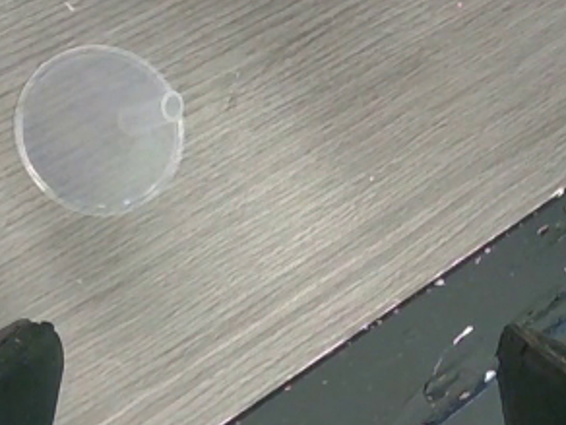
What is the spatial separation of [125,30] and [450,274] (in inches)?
7.23

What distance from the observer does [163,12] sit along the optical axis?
30.0 cm

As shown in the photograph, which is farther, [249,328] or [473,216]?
[473,216]

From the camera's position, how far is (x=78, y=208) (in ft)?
0.95

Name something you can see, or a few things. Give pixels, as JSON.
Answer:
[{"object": "small clear dish", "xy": [99, 130]}]

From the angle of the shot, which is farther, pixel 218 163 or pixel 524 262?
pixel 524 262

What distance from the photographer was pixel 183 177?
306mm

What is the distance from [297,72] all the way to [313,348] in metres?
0.12

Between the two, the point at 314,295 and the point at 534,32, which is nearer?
the point at 314,295

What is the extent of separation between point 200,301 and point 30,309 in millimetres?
66

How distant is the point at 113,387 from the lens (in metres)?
0.30

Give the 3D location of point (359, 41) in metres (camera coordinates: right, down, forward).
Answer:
(0.034, -0.074, 0.336)

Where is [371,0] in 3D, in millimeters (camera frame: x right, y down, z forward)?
(39, -92, 338)

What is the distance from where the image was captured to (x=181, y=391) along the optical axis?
308 mm

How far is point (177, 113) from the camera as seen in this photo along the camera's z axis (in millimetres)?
304

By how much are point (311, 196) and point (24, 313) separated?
126 millimetres

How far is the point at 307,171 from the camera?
0.33 meters

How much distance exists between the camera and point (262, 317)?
322 millimetres
